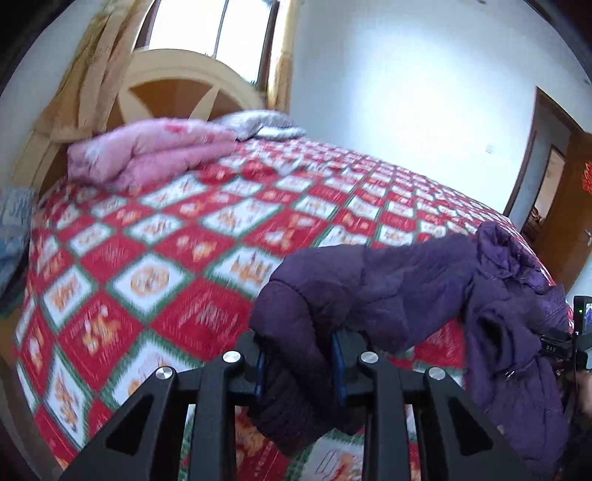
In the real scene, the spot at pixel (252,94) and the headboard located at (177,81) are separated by 67 cm, point to point.
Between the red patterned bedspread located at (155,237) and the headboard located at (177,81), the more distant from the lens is the headboard.
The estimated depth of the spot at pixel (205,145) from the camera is 64 cm.
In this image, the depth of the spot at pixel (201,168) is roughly 60 cm.
